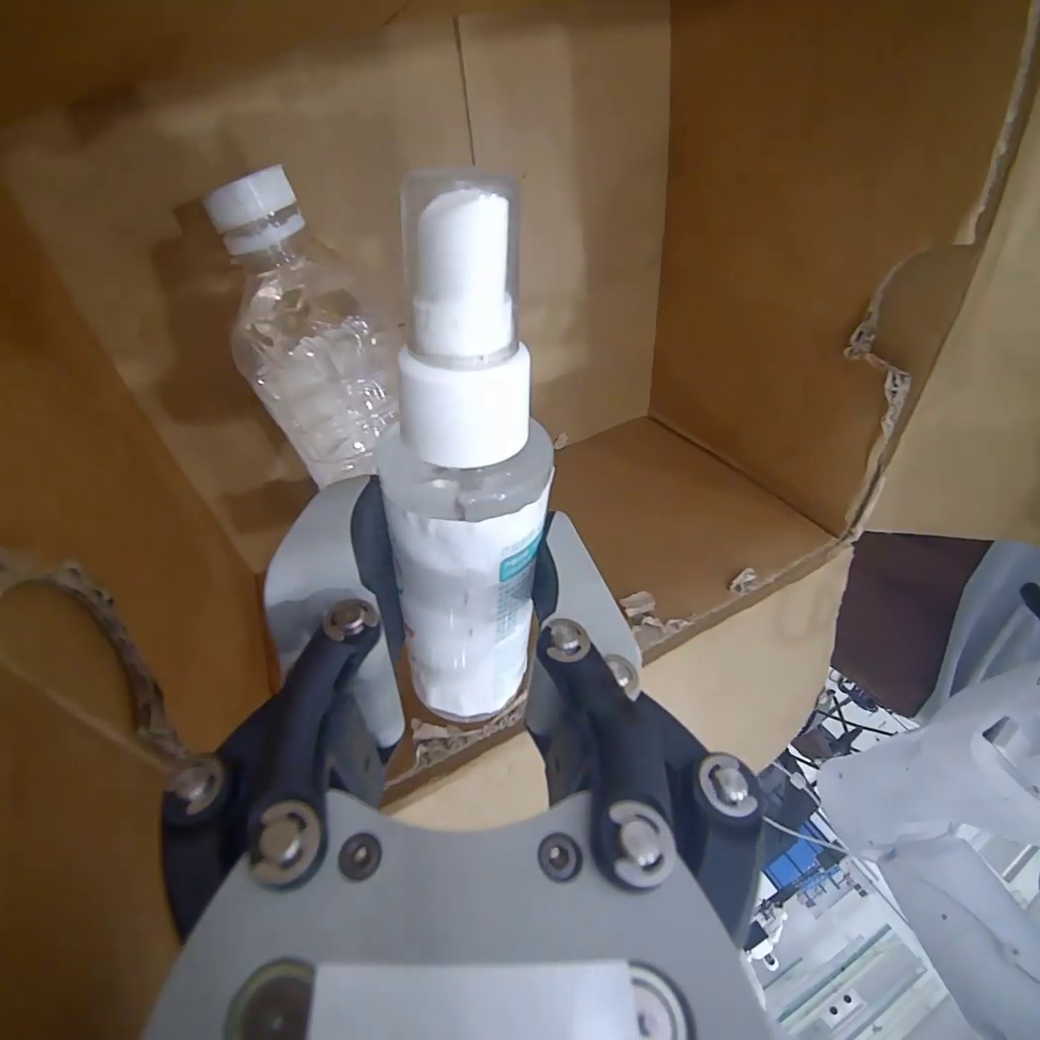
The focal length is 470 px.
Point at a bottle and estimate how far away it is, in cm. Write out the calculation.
Location: (313, 352)
Edges: (239, 368), (354, 290)
Size in pixels = sqrt((354 - 239)^2 + (368 - 290)^2) = 139 px
True size ≈ 5.7 cm
Distance from the camera = focal length * true size / size in pixels = 470 * 5.7 / 139 = 19.3 cm
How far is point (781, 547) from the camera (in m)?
0.233
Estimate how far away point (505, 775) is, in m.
0.187
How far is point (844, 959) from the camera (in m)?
3.374
